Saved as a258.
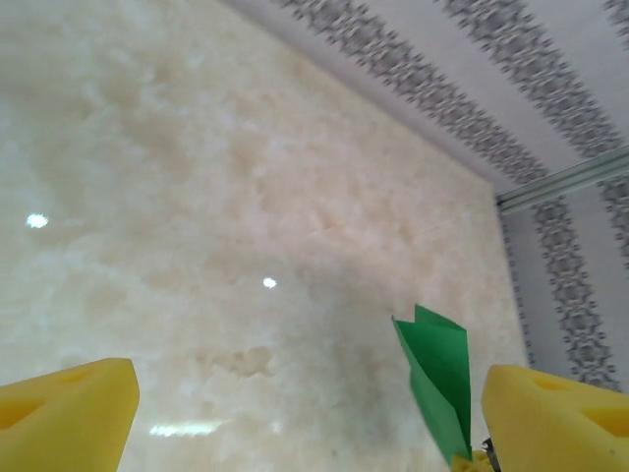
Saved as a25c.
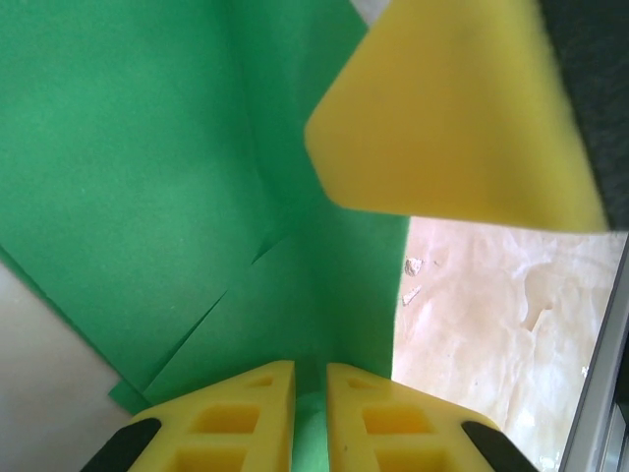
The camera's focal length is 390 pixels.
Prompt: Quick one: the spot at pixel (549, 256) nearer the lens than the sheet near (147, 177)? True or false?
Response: false

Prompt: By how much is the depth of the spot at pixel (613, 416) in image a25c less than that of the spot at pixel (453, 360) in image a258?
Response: 0.065 m

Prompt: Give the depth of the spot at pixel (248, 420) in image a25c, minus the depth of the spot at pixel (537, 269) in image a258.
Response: -0.761 m

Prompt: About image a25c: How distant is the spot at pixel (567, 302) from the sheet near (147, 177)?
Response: 0.230 m

